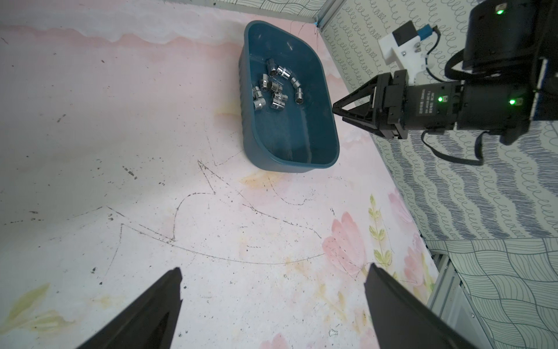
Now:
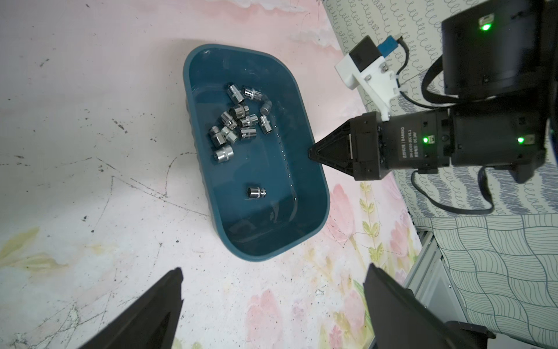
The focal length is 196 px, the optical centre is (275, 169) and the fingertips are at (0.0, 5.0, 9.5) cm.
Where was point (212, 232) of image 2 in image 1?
[219, 274]
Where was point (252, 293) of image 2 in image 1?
[262, 339]
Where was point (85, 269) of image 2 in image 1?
[92, 325]
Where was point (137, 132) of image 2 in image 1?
[146, 177]
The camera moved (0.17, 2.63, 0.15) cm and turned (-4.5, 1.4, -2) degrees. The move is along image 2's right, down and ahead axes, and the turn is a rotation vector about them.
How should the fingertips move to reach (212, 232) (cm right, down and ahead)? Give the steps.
In image 1: (219, 274)
Lens distortion: small, but non-square pixels can throw off triangulation
Estimated depth ≈ 25.2 cm
Right of the camera ≈ -8.1 cm
Down from the camera ≈ 7.5 cm
Offset = (right, down, depth) - fingertips = (-8.1, 7.5, 25.2) - (0.0, 5.0, 9.5) = (-8.1, 2.5, 15.7) cm
Between the fingers? no
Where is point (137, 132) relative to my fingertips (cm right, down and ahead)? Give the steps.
In image 1: (146, 177)
Lens distortion: small, but non-square pixels can throw off triangulation
Estimated depth ≈ 23.3 cm
Right of the camera ≈ -16.3 cm
Down from the camera ≈ -4.2 cm
Offset = (right, down, depth) - fingertips = (-16.3, -4.2, 23.3) - (0.0, 5.0, 9.5) = (-16.3, -9.2, 13.8) cm
Between the fingers? no
